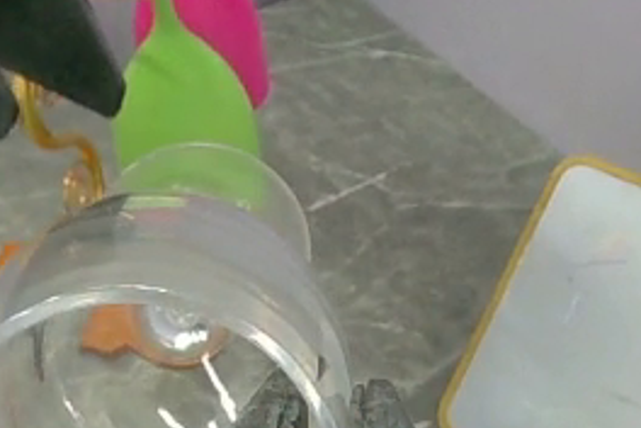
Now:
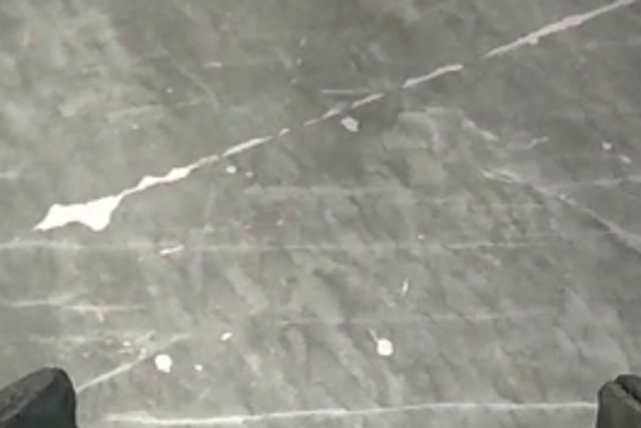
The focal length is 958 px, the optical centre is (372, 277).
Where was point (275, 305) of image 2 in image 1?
out of view
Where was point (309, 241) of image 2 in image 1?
out of view
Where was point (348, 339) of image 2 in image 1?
out of view
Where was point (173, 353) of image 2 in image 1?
out of view
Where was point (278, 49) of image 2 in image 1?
out of view
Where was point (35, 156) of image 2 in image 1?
out of view
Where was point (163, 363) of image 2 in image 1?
out of view
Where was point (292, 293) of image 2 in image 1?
out of view
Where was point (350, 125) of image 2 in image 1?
out of view
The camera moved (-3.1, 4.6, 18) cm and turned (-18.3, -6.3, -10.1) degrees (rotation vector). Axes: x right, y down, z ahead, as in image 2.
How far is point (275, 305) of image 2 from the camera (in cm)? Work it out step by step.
Match in image 1: out of view, so can't triangulate
Depth: about 41.8 cm
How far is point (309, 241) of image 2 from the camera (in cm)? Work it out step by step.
Match in image 1: out of view, so can't triangulate
Depth: about 43.0 cm
